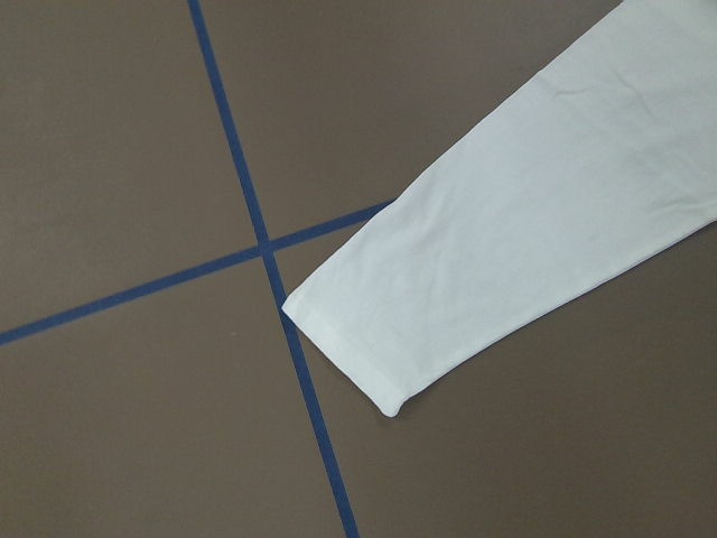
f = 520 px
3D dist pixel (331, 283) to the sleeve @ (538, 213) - 183 millimeters.
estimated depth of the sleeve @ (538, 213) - 435 millimeters.
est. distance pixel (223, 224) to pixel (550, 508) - 347 millimeters.
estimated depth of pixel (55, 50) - 483 millimeters.
